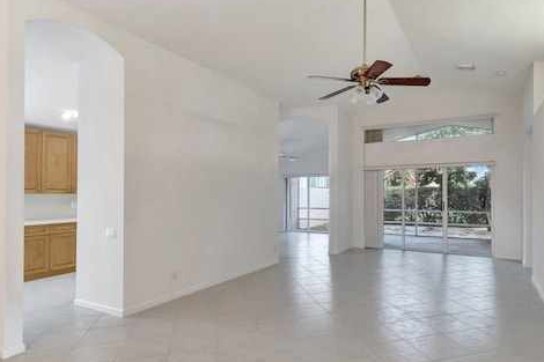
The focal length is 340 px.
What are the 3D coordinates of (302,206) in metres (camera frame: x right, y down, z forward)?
(1.24, 1.01, 12.97)

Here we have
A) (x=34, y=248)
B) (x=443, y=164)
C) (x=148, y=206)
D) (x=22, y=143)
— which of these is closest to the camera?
(x=22, y=143)

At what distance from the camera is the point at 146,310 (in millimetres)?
4028

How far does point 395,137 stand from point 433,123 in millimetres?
959

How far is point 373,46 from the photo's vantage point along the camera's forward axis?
495 cm

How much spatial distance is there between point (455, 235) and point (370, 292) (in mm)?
4090

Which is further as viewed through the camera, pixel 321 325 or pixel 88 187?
pixel 88 187

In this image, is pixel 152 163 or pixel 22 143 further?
pixel 152 163

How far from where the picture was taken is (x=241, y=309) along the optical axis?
156 inches

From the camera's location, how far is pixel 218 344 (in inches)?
120

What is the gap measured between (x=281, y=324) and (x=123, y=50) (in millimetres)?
3425

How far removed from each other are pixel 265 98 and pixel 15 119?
3.98 meters

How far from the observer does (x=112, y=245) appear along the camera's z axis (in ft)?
13.1

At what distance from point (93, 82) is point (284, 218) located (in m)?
9.08

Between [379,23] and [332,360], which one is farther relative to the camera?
[379,23]

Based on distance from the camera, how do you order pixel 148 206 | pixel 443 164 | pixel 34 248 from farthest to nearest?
pixel 443 164, pixel 34 248, pixel 148 206

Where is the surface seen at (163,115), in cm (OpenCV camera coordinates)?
(-131, -81, 439)

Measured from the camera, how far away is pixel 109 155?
13.3ft

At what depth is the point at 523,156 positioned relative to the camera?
19.8 feet

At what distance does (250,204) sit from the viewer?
5900 mm

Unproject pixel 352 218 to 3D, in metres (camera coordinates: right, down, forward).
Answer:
(2.07, 0.95, 8.31)

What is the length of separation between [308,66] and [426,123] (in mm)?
3603

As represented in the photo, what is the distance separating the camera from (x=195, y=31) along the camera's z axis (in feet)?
13.5
